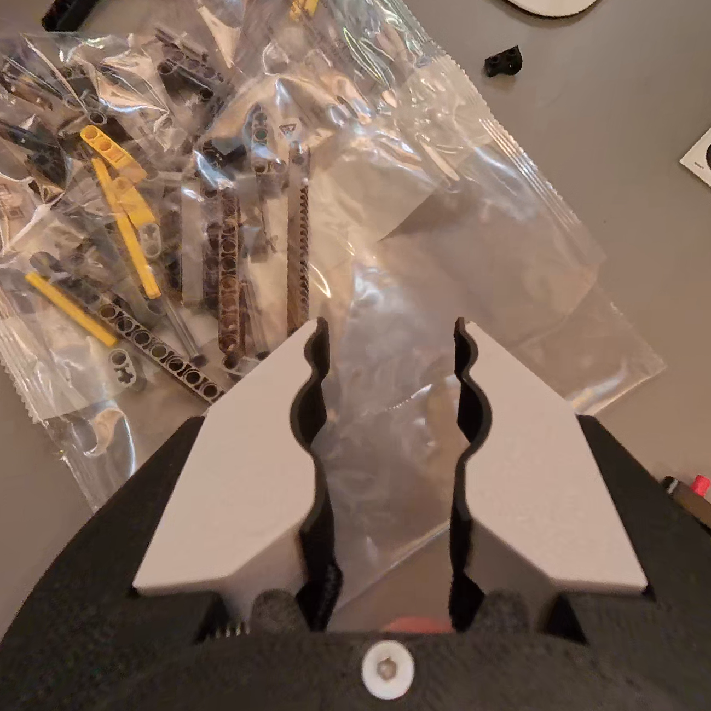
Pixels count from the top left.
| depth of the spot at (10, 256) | 7 in. |
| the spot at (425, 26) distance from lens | 9 in. |
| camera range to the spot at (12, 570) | 6 in. |
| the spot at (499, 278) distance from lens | 7 in. |
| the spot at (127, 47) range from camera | 8 in. |
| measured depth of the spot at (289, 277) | 7 in. |
